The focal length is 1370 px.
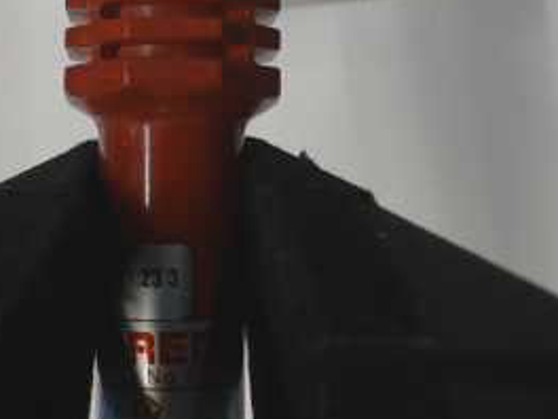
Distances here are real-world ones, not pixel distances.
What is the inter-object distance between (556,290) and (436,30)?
48mm

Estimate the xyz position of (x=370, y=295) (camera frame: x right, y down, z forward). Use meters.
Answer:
(0.006, 0.006, 0.096)

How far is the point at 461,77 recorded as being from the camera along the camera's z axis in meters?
0.22

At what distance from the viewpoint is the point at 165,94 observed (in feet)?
0.46

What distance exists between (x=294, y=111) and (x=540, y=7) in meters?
0.04

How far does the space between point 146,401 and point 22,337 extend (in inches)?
1.93

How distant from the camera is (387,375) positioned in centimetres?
8.1

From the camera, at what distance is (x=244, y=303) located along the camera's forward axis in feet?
0.49

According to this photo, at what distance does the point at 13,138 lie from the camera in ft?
0.71

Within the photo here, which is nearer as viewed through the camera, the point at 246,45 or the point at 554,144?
the point at 246,45

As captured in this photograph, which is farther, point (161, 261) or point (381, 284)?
point (161, 261)

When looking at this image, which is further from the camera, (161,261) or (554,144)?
(554,144)

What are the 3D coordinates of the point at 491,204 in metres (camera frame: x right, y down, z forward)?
(0.034, -0.001, 0.227)

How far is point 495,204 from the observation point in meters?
0.23

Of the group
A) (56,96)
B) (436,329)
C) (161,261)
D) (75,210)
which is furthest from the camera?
(56,96)

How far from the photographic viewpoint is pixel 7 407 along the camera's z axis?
0.296ft

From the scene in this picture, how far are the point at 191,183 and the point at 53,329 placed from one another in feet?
0.12

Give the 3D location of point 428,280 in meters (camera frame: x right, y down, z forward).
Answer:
(0.011, 0.005, 0.099)

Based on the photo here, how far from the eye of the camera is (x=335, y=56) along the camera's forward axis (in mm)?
219

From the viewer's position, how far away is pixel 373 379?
80mm

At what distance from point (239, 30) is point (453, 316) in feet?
0.21

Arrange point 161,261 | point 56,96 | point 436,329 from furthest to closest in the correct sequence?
point 56,96 > point 161,261 > point 436,329

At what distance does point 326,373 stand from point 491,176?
0.488 ft
